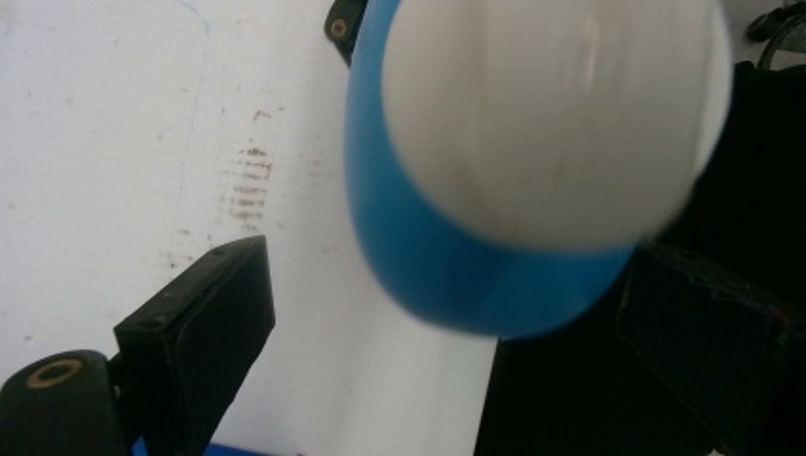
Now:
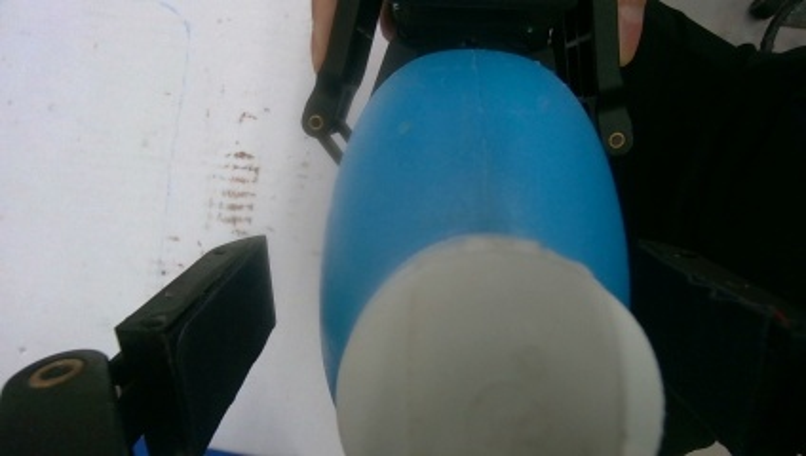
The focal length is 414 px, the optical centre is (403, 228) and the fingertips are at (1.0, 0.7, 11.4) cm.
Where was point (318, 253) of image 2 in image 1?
[328, 249]
